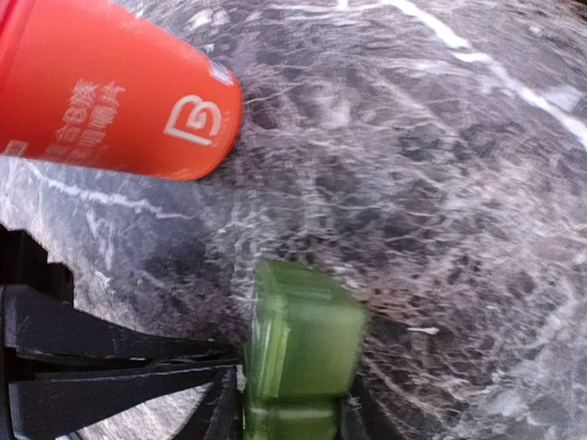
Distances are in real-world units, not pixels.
How far would I have to move to get from the spot at pixel x=450, y=301 to the spot at pixel x=270, y=327 in a straight line? Use a full sentence. As the crow flies, the spot at pixel x=450, y=301 to the spot at pixel x=270, y=327 is 2.1 inches.
What's the spatial distance between the spot at pixel x=168, y=406 and the spot at pixel x=372, y=48? Use a full sentence. The distance of the spot at pixel x=168, y=406 from the spot at pixel x=372, y=48 is about 7.3 inches.
Find the depth of the spot at pixel x=168, y=406. Use a full sentence. Along the camera's viewing axis, the spot at pixel x=168, y=406 is 5.4 inches out.
Camera-to-spot at pixel x=459, y=150 range? Use a full sentence. From where the picture was taken, the spot at pixel x=459, y=150 is about 3.2 inches away.
What's the camera's distance to the spot at pixel x=450, y=301? Use a full sentence. The camera is separated from the spot at pixel x=450, y=301 by 3.2 inches.
At what distance from the camera does the spot at pixel x=20, y=274 appear? Use a full sentence. The spot at pixel x=20, y=274 has a depth from the camera of 3.5 inches.
camera to the spot at pixel x=270, y=327 distance pls
Use a full sentence. The range from the camera to the spot at pixel x=270, y=327 is 2.6 inches.
Guess how far the spot at pixel x=372, y=48 is from the lens. Use a full sentence. Looking through the camera, the spot at pixel x=372, y=48 is about 3.6 inches away.
